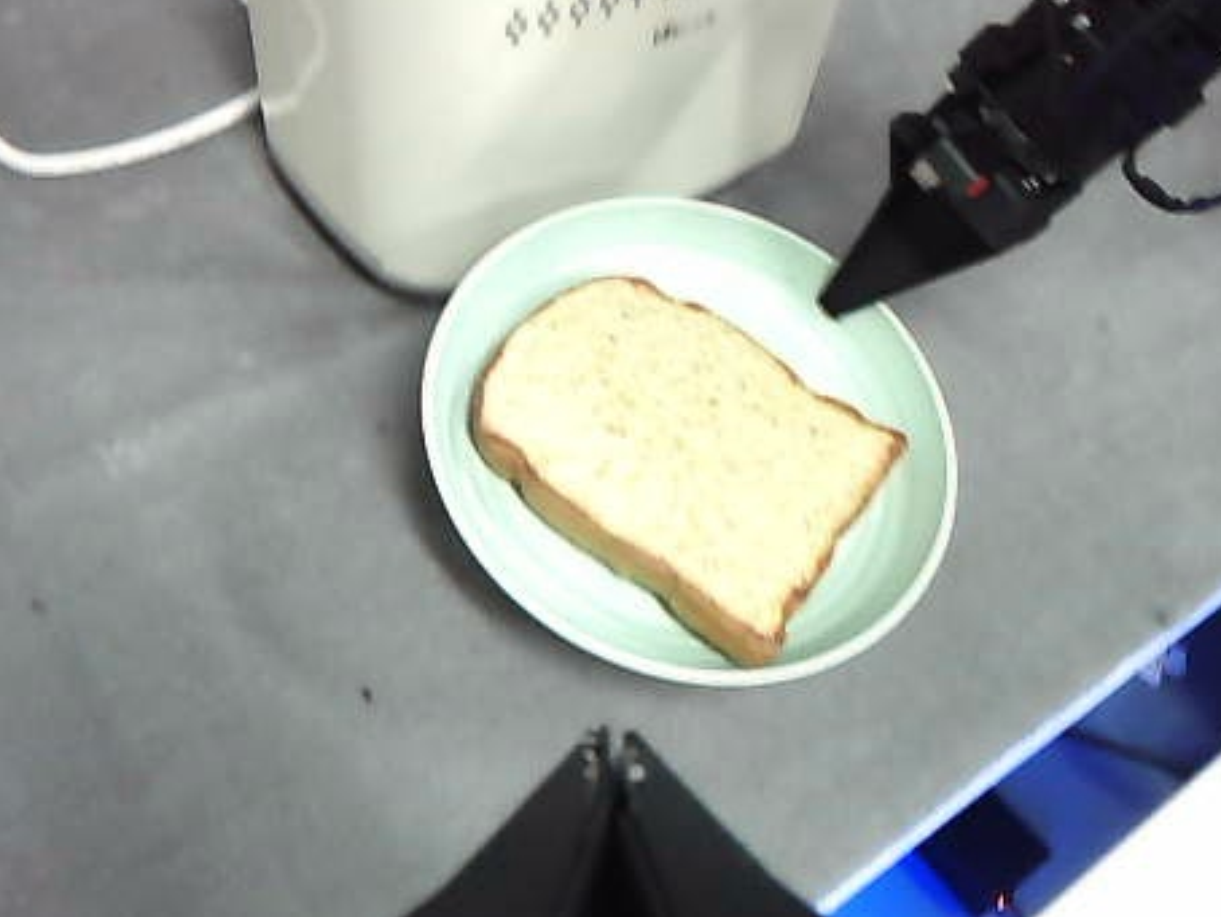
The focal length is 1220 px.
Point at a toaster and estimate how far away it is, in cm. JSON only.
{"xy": [536, 41], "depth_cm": 43.6}
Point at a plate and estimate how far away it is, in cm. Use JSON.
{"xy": [888, 552], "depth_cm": 47.5}
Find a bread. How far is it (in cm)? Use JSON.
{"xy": [679, 453], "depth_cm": 47.5}
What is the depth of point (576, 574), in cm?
46.9
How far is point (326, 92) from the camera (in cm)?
47.3
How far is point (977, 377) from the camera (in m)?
0.56
